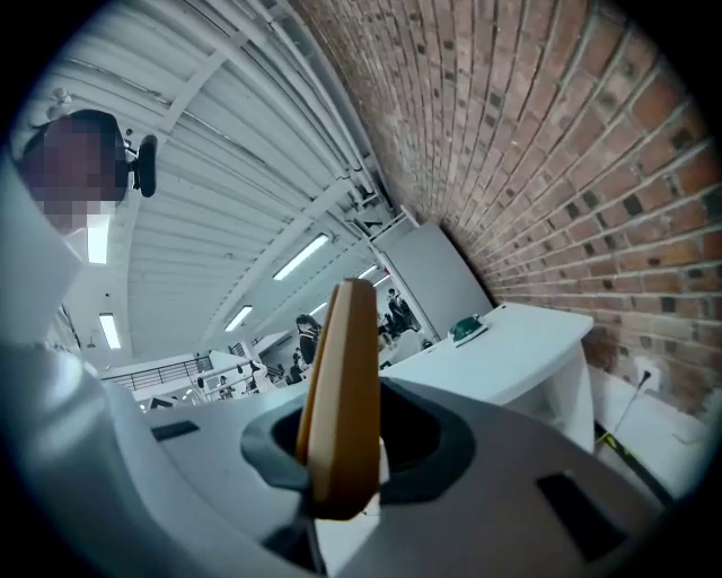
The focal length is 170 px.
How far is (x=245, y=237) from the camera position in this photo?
207.6 cm

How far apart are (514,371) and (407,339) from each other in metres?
1.305

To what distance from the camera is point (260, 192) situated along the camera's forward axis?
165.8cm

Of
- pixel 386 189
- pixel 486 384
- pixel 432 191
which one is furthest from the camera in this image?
pixel 386 189

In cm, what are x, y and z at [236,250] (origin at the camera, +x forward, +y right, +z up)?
(214.3, -188.6, 63.0)

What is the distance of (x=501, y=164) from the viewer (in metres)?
0.415

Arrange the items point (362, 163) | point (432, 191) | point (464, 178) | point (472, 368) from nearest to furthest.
point (472, 368) < point (464, 178) < point (432, 191) < point (362, 163)

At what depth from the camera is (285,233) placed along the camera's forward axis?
2.381 m

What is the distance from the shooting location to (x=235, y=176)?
4.296ft

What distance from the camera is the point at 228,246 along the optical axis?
2.002 m

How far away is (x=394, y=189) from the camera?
6.519 ft

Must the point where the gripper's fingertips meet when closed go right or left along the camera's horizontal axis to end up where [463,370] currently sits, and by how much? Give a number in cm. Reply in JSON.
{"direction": "right", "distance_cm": 32.9}

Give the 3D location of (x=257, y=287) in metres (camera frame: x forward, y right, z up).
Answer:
(3.250, -2.231, 0.112)

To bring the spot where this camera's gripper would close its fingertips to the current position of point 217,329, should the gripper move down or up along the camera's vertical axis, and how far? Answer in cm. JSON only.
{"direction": "down", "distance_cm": 79.4}

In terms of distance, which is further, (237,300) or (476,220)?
(237,300)

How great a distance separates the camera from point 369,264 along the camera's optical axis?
4983mm

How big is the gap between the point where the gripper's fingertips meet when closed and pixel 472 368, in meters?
0.530

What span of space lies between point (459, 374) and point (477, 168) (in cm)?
80.3

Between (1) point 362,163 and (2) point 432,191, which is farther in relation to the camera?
(1) point 362,163

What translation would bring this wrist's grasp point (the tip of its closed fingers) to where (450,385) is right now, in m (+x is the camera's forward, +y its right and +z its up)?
(0.345, 0.272, -0.231)

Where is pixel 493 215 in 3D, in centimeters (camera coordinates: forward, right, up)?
(65.8, 61.7, 37.0)

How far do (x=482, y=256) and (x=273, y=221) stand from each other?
2.517 metres

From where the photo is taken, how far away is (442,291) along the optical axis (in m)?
1.278

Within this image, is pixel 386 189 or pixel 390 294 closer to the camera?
pixel 386 189

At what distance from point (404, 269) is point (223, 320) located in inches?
154.56

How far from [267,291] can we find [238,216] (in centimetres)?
223.7

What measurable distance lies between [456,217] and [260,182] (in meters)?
1.997
